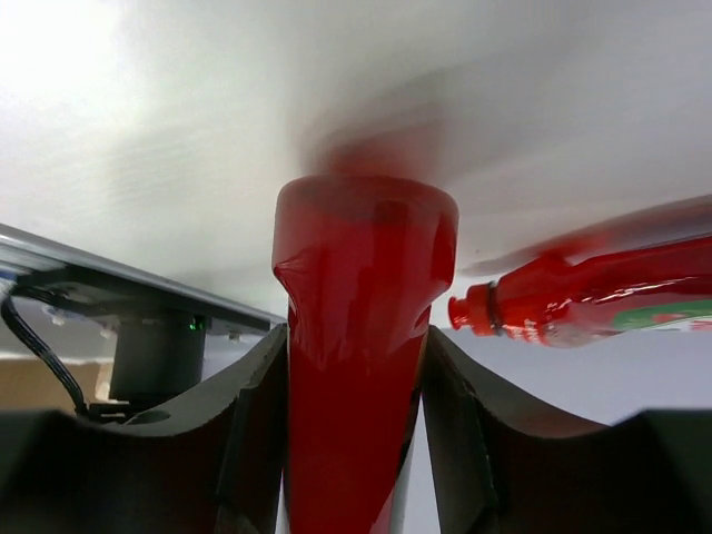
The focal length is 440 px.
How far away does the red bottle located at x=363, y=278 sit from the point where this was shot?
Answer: Maybe 10.3 cm.
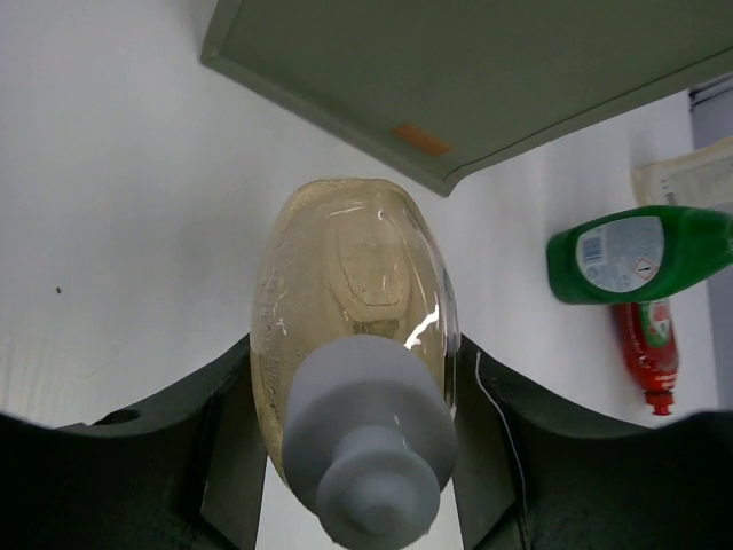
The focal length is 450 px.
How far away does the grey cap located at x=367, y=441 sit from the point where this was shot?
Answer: Maybe 7.9 cm.
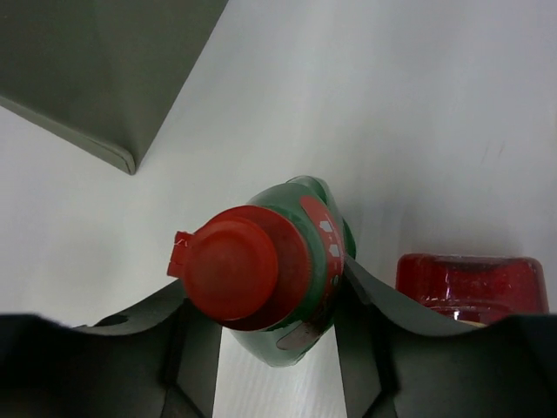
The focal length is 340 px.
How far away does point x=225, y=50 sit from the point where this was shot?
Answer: Maybe 31.4 cm.
